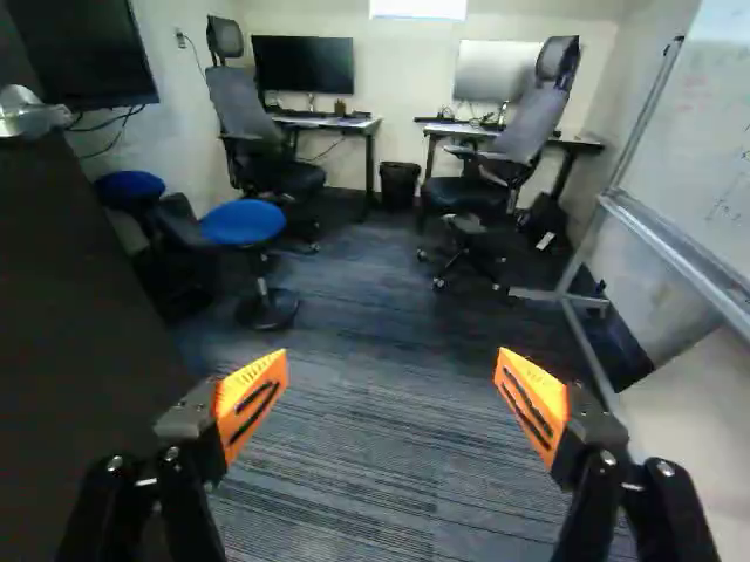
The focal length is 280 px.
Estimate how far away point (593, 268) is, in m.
1.794
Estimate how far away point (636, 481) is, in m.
0.100
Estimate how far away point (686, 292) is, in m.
1.088
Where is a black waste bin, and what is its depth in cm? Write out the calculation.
Position in the image: (400, 176)
Edge pixels: (400, 163), (400, 210)
Apparent size = 210 - 163 = 47 px
Actual size ≈ 41.8 cm
Depth = focal length × actual size / apparent size = 280 × 41.8 / 47 = 249.0 cm
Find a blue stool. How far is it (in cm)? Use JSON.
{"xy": [243, 225], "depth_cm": 111.3}
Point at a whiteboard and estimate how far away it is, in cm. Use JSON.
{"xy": [688, 170], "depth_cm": 85.2}
